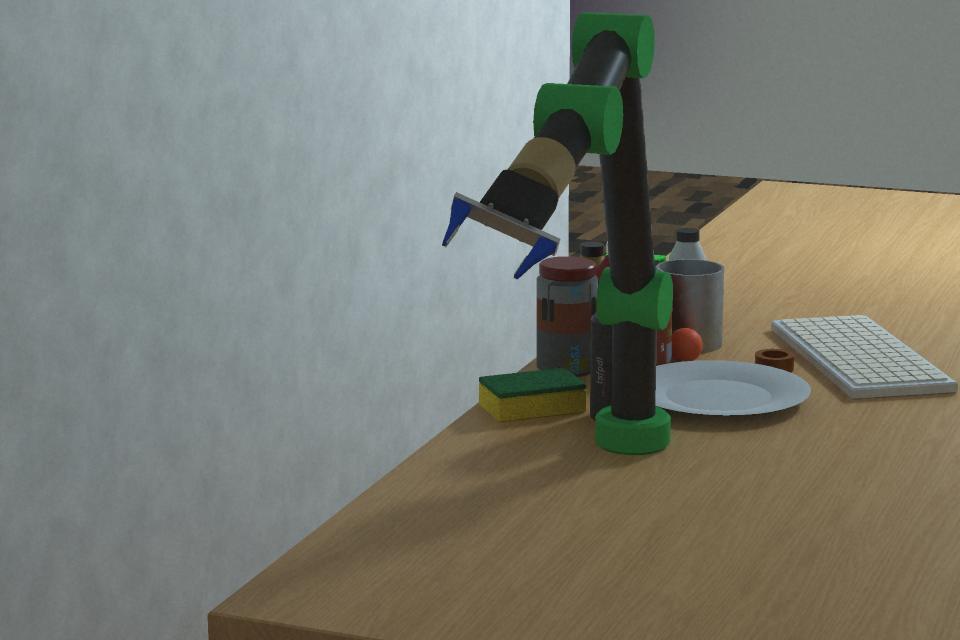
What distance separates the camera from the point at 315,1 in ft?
9.05

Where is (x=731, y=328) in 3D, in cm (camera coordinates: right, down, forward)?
(32.8, 1.1, 274.5)

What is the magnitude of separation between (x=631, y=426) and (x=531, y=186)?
48.3 cm

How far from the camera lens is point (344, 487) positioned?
299.6cm

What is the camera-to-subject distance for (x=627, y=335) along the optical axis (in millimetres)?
2247

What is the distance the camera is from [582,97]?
1.92 metres

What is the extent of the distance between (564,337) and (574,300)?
0.05 meters

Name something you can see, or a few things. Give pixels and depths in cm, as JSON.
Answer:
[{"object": "ball", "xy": [686, 345], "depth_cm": 257.3}, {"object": "sponge", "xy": [532, 394], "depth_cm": 237.9}]

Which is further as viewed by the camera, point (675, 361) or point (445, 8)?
point (445, 8)

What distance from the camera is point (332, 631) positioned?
1828 mm

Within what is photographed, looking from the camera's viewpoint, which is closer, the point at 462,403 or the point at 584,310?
the point at 584,310

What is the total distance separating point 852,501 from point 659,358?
461mm

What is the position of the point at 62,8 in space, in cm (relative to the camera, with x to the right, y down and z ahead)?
(-43.7, -32.6, 220.5)

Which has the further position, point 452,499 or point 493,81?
point 493,81

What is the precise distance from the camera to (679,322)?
2.63 meters

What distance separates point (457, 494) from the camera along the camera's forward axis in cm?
215.4

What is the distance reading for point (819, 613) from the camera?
1.86 metres

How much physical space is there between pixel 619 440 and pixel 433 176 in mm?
1017
